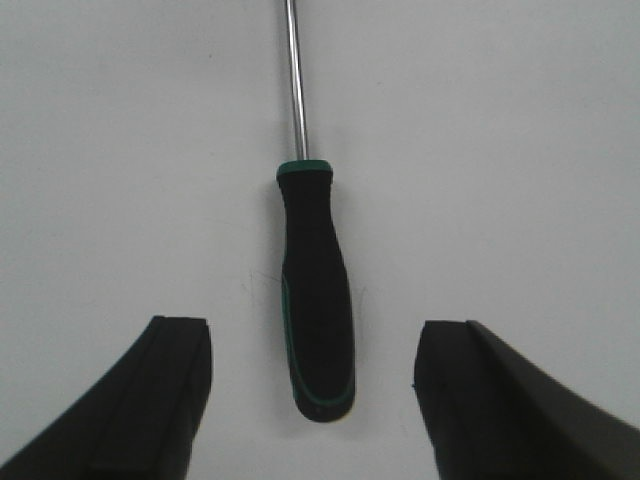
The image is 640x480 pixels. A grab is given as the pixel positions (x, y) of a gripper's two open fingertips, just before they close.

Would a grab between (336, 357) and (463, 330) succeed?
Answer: No

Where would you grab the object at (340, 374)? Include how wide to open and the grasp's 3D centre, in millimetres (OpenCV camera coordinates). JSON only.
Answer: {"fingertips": [[254, 289], [369, 276]], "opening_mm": 51, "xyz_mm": [-4, 26, 219]}

